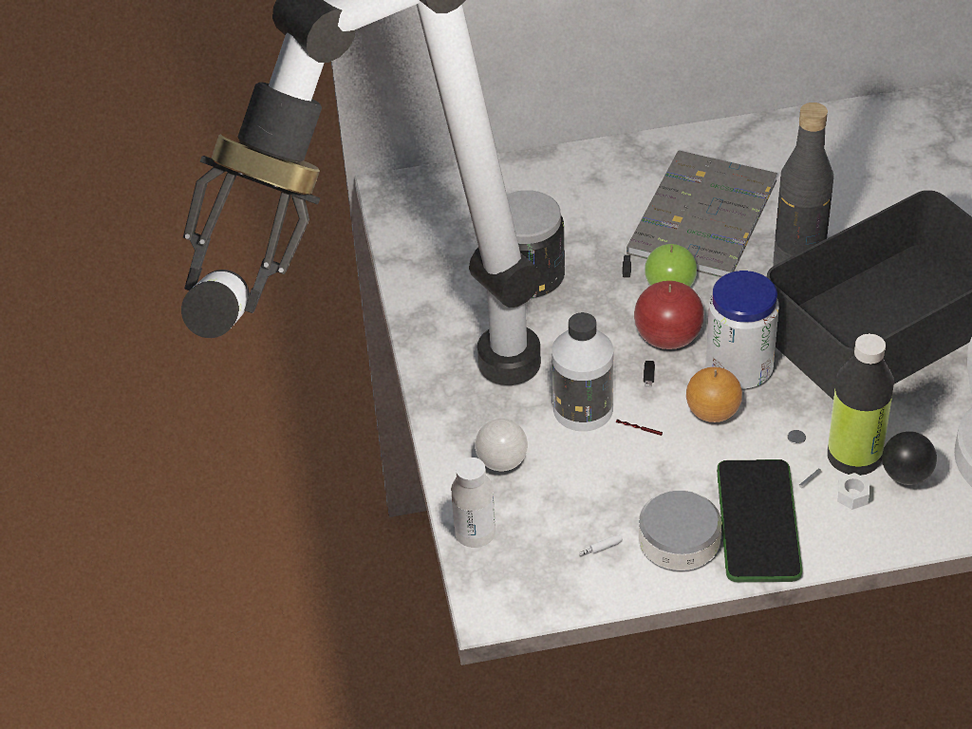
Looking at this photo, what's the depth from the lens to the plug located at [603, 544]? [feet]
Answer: 6.5 ft.
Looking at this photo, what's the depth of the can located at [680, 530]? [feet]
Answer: 6.4 ft.
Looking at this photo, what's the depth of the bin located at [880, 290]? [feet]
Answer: 7.3 ft.
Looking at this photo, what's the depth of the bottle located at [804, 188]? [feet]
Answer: 7.1 ft.
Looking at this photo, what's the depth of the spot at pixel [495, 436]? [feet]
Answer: 6.7 ft.
